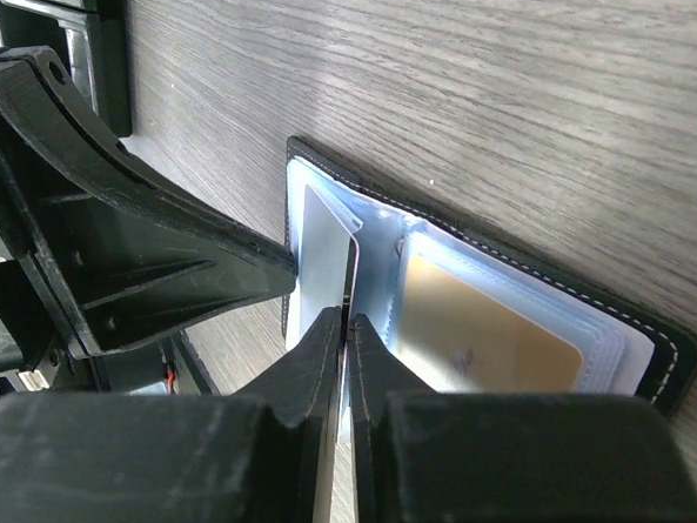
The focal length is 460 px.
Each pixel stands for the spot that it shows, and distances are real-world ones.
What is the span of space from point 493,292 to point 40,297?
0.469 ft

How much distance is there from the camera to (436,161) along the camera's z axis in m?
0.132

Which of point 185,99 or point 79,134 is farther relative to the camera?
point 185,99

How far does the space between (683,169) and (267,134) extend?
168 millimetres

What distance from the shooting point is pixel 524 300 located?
108 mm

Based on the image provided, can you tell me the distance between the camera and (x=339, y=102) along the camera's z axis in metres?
0.163

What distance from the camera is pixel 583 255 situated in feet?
0.336

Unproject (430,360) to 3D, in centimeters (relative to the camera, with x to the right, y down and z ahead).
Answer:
(2.4, 2.9, 13.4)

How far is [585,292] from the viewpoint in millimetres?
101

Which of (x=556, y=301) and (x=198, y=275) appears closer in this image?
(x=556, y=301)

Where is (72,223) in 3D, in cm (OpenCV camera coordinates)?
(-9.3, -1.3, 15.4)

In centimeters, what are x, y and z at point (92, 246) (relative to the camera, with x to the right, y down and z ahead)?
(-8.9, -0.5, 16.0)

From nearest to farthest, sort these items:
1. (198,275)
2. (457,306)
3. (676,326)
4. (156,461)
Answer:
1. (156,461)
2. (676,326)
3. (457,306)
4. (198,275)

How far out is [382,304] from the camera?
0.485 ft

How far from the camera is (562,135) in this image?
0.330ft

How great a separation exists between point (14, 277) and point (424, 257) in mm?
130

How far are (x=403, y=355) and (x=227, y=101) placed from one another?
0.168 metres

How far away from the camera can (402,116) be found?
0.139m

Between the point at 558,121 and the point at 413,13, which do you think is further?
the point at 413,13

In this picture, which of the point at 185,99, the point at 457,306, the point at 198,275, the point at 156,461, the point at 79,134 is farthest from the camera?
the point at 185,99

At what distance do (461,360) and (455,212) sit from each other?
0.041 m

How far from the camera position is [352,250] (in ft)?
0.475

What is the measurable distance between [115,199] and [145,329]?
2.23 inches
